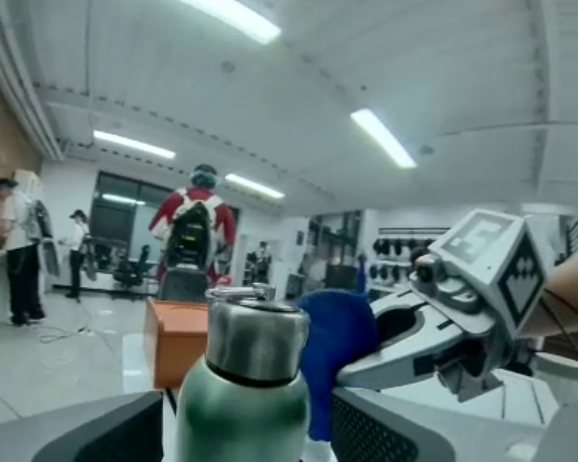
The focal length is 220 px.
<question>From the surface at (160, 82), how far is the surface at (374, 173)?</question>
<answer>3.39 m</answer>
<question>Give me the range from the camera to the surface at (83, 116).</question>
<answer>2.52 m</answer>
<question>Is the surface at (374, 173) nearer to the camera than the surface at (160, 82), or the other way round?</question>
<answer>The surface at (160, 82)</answer>
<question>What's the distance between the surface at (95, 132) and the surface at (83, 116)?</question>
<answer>0.50 m</answer>
